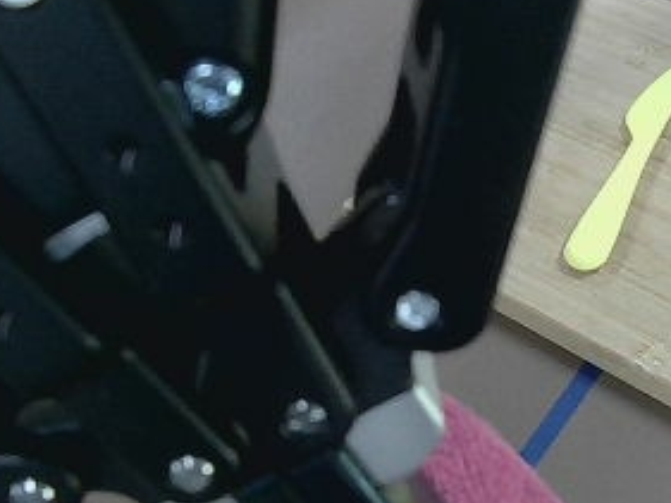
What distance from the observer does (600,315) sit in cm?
52.6

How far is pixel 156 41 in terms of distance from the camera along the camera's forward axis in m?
0.104

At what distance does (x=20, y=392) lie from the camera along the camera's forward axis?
122 millimetres

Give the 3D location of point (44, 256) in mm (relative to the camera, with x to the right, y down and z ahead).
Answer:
(-30, 1, 114)

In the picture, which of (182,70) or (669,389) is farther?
(669,389)

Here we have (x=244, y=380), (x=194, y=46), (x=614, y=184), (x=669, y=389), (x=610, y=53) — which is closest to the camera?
(x=194, y=46)

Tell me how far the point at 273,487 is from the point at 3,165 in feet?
0.174

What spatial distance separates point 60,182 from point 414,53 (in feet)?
0.123

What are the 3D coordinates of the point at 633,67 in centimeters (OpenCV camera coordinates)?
(17.2, -10.6, 63.3)

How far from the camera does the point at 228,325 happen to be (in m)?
0.121

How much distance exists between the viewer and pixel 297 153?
65.2 cm

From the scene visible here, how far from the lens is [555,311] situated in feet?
1.745

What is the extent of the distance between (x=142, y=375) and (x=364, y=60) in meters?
0.591

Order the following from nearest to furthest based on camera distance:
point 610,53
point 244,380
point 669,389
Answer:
point 244,380, point 669,389, point 610,53

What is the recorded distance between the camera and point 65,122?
0.105 m

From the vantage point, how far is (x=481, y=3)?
0.332 feet

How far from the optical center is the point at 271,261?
0.119 meters

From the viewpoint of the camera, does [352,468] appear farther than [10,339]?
Yes

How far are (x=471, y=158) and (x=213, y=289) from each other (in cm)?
3.1

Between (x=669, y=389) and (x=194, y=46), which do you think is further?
(x=669, y=389)

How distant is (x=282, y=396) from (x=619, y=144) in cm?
50.0

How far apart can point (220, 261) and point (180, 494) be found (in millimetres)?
35

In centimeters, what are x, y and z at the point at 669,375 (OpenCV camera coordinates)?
(15.3, 5.7, 49.8)
